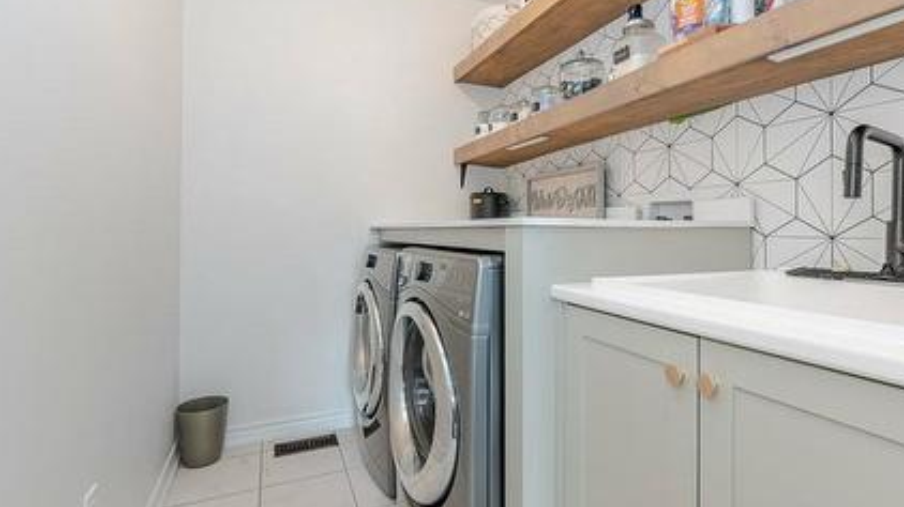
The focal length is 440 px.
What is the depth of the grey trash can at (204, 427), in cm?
183.6
